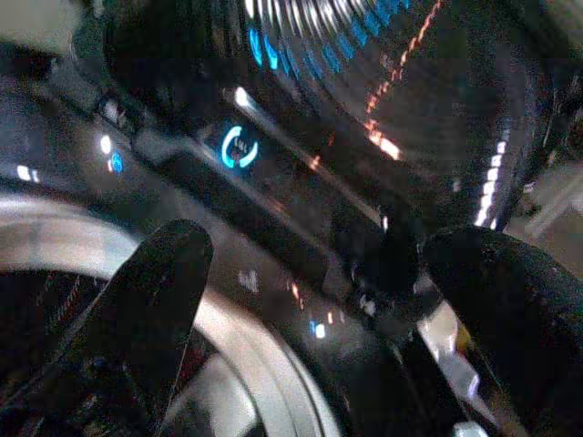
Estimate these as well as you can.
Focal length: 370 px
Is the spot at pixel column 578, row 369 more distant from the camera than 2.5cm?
Yes
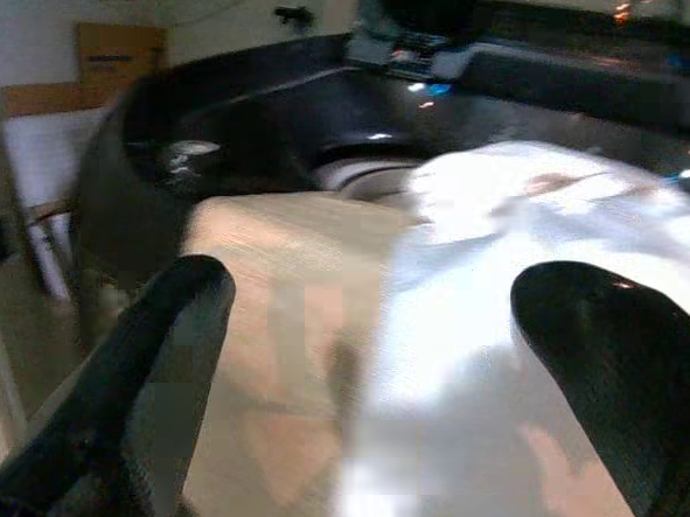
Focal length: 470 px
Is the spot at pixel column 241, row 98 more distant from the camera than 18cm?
Yes
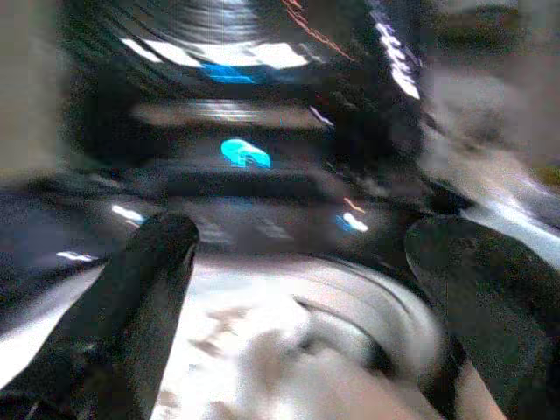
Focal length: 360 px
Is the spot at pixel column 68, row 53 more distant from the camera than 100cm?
No
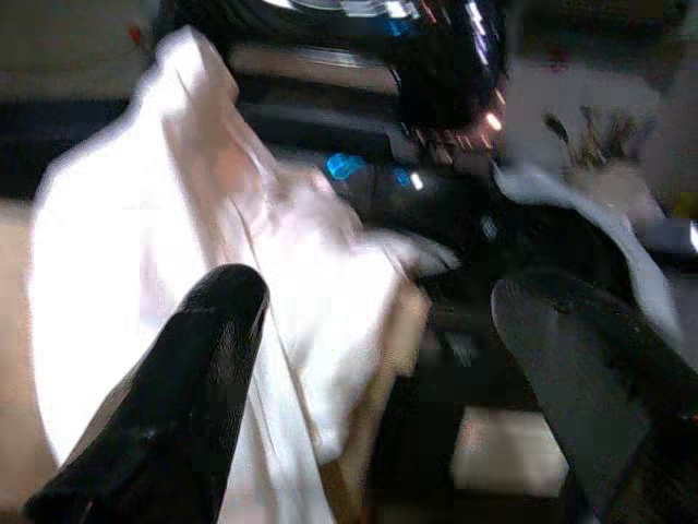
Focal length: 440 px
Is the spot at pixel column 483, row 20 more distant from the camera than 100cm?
No
